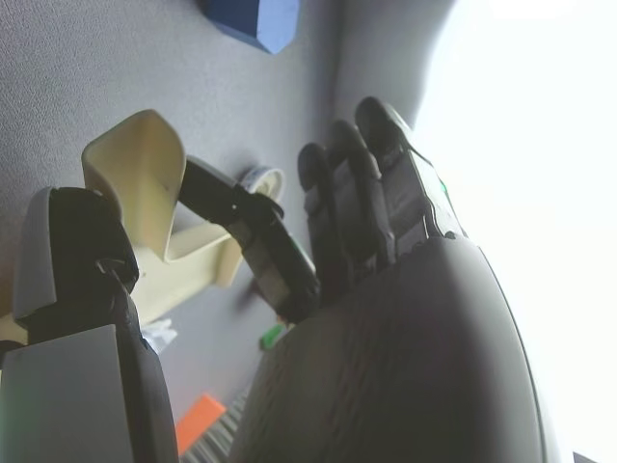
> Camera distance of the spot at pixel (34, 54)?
11.1 cm
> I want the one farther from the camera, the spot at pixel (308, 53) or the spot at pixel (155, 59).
the spot at pixel (308, 53)
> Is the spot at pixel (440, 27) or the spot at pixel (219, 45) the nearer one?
the spot at pixel (219, 45)
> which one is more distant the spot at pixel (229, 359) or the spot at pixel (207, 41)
the spot at pixel (229, 359)
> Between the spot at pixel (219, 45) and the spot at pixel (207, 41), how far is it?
0.8 cm
